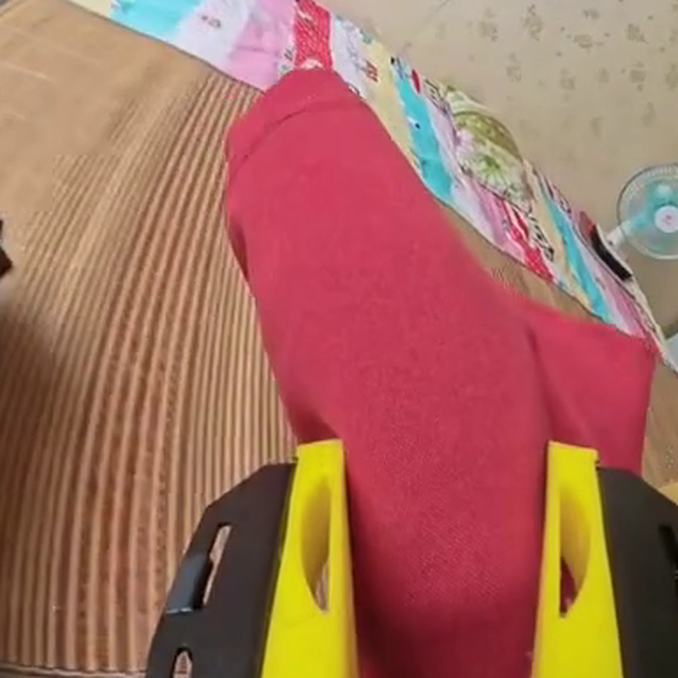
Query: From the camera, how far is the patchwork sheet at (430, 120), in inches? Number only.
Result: 56.2
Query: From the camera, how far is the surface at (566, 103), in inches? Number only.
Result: 66.6
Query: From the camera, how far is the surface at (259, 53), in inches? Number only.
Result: 39.8
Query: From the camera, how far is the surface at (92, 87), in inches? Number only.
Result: 25.1
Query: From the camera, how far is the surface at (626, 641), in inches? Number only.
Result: 2.3
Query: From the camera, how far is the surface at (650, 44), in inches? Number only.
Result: 58.0
